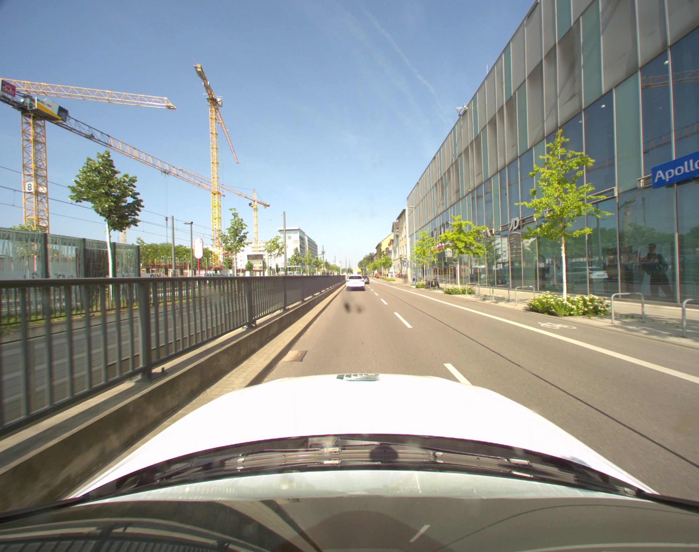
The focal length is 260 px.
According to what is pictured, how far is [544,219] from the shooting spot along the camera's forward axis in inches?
357

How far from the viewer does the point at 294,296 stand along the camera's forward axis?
8.78m

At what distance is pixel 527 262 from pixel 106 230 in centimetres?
2382

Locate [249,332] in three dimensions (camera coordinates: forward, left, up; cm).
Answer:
(459, 185, -100)

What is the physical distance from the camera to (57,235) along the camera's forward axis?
9.03 m

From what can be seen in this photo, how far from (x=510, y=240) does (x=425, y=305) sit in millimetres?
11097

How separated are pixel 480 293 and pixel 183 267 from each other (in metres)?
71.6

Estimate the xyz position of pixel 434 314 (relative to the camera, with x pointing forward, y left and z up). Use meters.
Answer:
(9.58, -2.95, -1.46)

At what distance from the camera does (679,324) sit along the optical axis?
6876mm

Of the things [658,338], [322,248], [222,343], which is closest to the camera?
[222,343]

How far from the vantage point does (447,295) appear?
18172 mm

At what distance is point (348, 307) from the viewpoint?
12.4 m

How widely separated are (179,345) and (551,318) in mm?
10065

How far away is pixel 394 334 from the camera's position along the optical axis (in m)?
6.56

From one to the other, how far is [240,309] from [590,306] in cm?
1075

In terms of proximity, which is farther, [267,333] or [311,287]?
[311,287]

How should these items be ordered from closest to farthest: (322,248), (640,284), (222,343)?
(222,343) < (640,284) < (322,248)

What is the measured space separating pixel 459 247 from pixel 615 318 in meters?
11.0

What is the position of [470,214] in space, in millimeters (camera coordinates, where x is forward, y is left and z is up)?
(25567, -11396, 5811)

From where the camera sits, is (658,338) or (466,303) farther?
(466,303)

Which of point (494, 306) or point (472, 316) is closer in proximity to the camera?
point (472, 316)

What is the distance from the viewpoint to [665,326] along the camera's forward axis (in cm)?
678

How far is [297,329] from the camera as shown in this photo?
6684 mm
